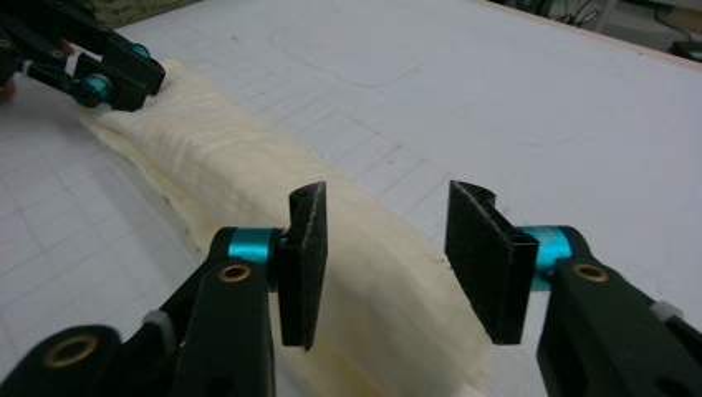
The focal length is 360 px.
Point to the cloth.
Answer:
[274, 191]

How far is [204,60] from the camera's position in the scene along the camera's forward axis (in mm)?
316

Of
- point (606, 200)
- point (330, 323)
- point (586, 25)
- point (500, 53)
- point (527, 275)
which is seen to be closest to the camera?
point (527, 275)

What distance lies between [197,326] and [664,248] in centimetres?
22.8

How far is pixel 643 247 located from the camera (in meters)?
0.186

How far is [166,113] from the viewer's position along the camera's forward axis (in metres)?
0.239

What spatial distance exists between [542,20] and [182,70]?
1.210ft

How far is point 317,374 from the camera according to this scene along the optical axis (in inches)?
5.61

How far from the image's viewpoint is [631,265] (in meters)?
0.179

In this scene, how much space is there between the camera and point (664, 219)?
0.654 feet

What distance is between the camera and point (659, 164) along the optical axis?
22.9 cm

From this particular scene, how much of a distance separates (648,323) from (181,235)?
0.624 feet

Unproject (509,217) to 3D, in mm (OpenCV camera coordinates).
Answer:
(88, 11, 199)

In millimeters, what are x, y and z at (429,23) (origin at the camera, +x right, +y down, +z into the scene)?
(82, -180, 371)

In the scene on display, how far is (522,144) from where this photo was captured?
241mm

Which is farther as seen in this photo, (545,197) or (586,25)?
(586,25)

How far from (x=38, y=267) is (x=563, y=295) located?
0.729ft

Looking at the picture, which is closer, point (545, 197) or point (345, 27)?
point (545, 197)
